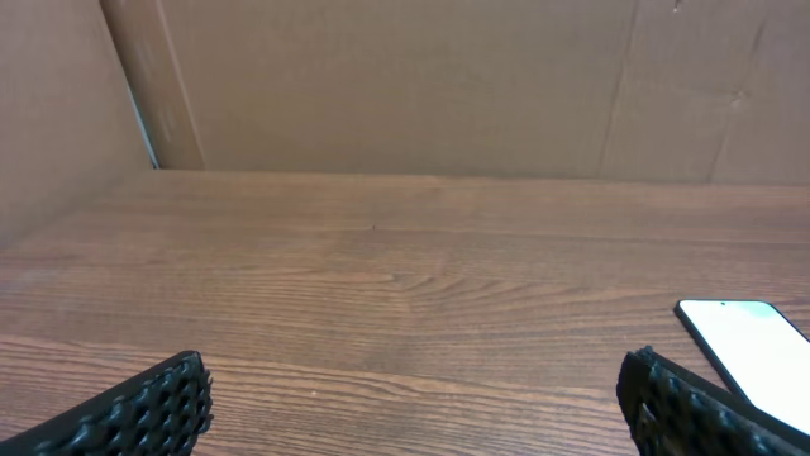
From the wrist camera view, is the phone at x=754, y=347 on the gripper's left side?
Nope
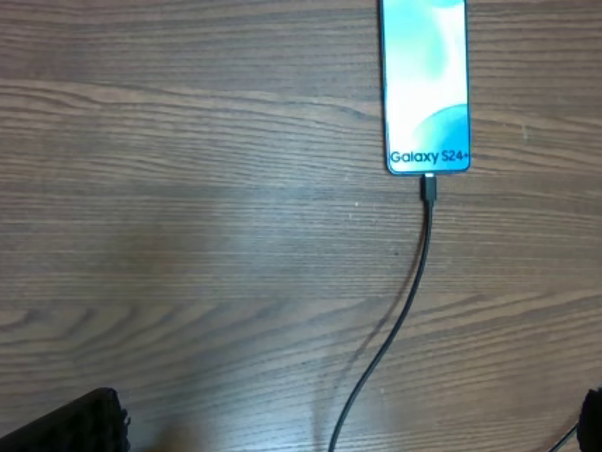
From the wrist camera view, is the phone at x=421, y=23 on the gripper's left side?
Nope
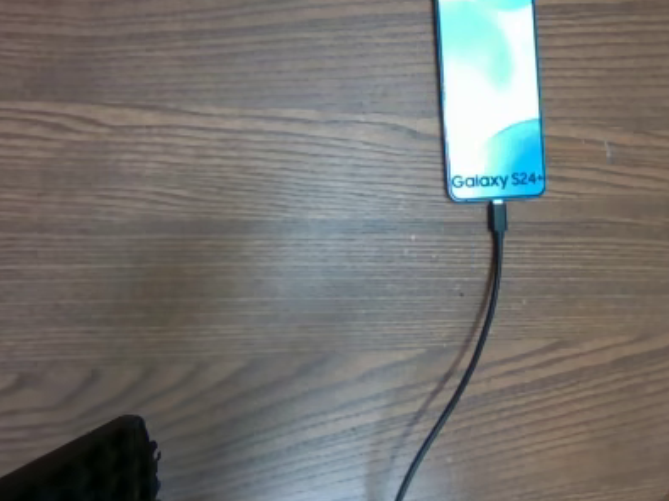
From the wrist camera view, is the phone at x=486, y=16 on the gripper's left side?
Nope
